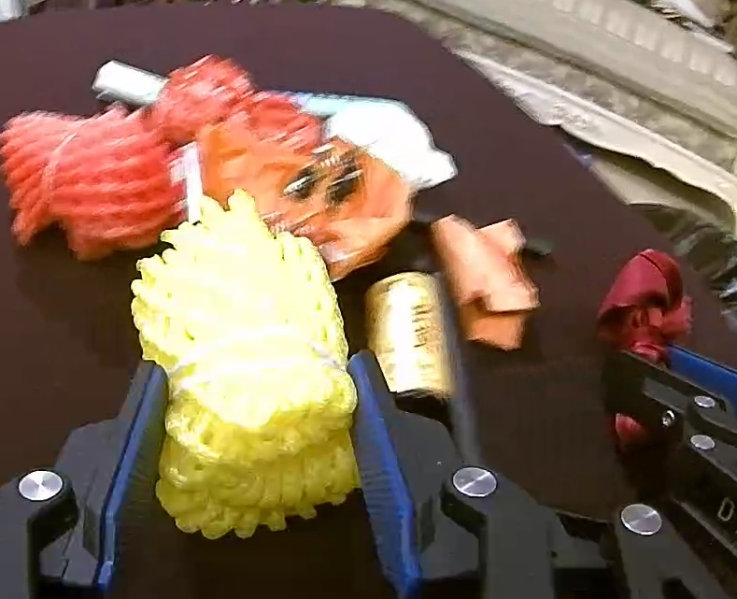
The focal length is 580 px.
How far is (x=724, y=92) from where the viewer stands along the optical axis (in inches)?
52.90

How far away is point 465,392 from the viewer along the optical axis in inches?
7.40

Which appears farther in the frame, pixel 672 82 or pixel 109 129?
pixel 672 82

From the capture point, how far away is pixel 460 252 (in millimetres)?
222

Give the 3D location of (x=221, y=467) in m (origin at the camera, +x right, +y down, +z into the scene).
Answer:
(-0.027, 0.033, 0.105)

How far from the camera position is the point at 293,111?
24.0cm

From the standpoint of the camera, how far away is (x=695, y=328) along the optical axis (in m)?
0.249

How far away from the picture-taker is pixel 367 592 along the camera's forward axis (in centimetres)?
14.1

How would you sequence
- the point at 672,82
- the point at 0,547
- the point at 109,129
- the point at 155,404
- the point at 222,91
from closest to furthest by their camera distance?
the point at 0,547
the point at 155,404
the point at 109,129
the point at 222,91
the point at 672,82

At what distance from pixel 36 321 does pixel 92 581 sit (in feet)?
0.451

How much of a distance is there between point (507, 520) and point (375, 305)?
0.124m

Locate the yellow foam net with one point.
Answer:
(248, 354)

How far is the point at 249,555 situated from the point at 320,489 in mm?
42

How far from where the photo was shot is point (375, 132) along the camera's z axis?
0.787 ft

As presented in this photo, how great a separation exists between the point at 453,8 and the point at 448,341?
1.629 metres

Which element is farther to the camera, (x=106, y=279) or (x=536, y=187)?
(x=536, y=187)

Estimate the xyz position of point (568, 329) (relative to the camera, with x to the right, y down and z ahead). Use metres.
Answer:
(0.083, 0.014, 0.229)

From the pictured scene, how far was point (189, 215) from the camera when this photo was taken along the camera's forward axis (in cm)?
19.2
